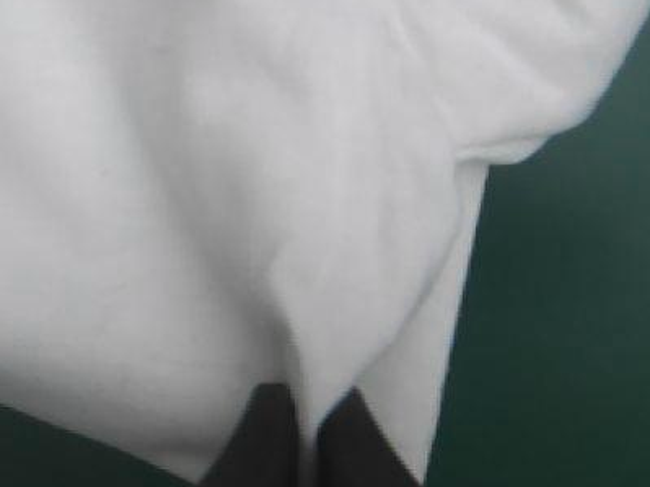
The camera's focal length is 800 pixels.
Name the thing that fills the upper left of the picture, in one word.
Fabric

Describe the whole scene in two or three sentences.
A piece of white cloth with soft folds covers most of the view, lying over a dark green surface. At the bottom, two dark gripper fingers are closed around a gathered part of the cloth. The green surface shows on the right and in the lower left corner.

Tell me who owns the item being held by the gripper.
I can't tell from the photo who owns it.

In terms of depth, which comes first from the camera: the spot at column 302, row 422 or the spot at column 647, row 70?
The spot at column 302, row 422.

